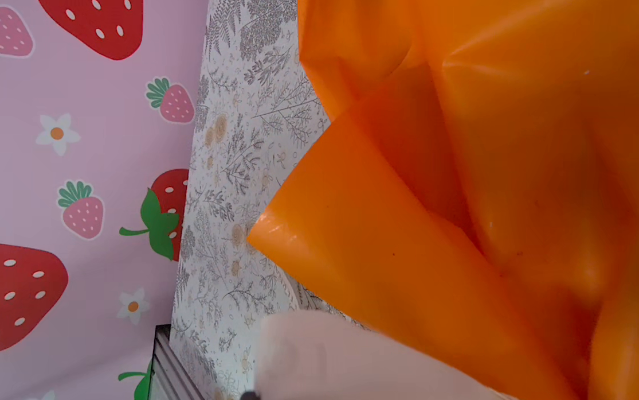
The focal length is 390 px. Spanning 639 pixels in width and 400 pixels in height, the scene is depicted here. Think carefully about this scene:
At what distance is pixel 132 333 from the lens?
2.224 feet

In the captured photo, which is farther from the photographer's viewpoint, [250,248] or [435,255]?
[250,248]

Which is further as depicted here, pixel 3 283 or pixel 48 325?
pixel 48 325

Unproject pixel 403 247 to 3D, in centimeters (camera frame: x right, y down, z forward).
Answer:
(3.0, 1.7, 15.4)

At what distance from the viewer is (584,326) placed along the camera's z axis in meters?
0.16

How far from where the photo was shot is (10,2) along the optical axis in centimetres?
50.6

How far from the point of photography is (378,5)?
24.3cm

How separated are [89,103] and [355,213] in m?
0.61

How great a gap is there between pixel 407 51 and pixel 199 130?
1.510 ft

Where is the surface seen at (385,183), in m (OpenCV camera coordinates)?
(0.026, -0.006, 0.165)

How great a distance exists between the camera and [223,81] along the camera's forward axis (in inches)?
21.96

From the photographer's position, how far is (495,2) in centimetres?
14.9

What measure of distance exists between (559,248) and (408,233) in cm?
5.6

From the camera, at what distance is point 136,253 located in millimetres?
665

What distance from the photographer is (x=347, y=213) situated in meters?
0.15

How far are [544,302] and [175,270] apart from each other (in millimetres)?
669

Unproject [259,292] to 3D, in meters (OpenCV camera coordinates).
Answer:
(-0.070, 0.097, 0.432)

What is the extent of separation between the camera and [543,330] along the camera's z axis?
0.16 m

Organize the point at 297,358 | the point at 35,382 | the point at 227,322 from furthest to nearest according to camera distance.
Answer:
the point at 35,382
the point at 227,322
the point at 297,358

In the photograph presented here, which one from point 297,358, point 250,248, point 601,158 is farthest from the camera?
point 250,248

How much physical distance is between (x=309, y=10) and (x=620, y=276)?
0.19 m

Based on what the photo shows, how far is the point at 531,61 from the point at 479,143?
31 mm

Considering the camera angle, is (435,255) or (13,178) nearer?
(435,255)
